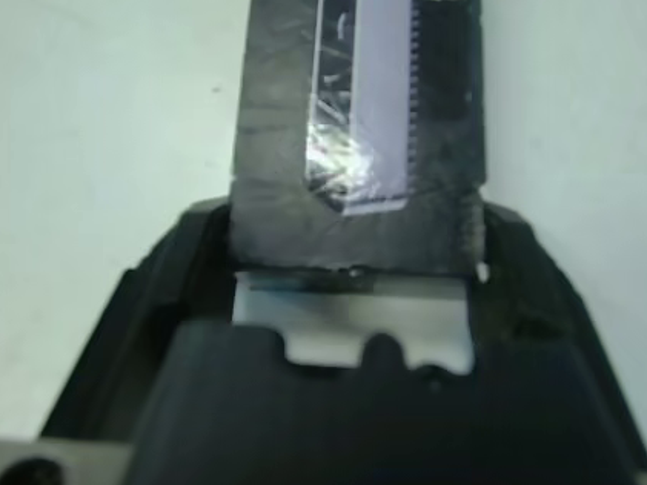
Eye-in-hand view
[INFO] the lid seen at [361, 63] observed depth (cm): 10.1
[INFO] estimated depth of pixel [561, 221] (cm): 12.0
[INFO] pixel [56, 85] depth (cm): 14.5
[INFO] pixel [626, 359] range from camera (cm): 10.7
